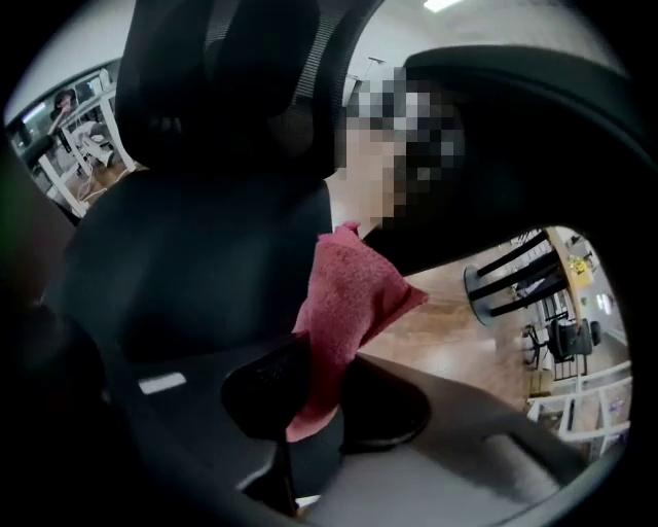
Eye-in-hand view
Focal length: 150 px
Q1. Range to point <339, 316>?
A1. Somewhere near 0.089m.

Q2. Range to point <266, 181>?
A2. Somewhere near 0.212m.

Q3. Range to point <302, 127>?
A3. Somewhere near 0.185m.

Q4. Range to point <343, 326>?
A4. Somewhere near 0.087m.

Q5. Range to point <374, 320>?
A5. Somewhere near 0.089m.

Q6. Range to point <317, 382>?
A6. Somewhere near 0.084m.

